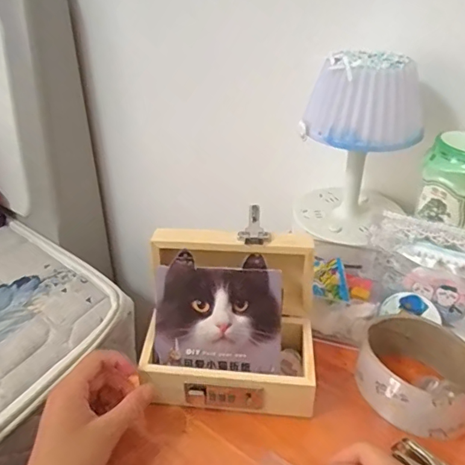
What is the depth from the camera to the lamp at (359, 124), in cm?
49.7
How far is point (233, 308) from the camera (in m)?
0.356
